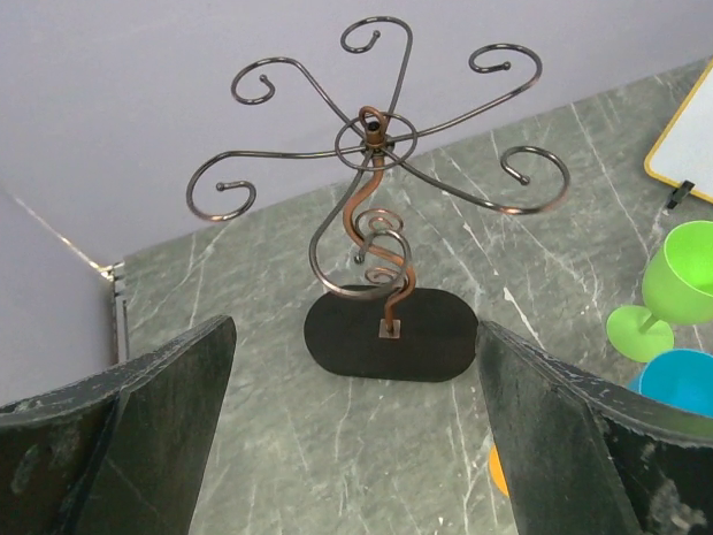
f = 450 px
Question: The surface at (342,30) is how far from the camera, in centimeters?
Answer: Roughly 53.3 cm.

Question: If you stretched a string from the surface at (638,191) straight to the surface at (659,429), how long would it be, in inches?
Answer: Roughly 27.3 in.

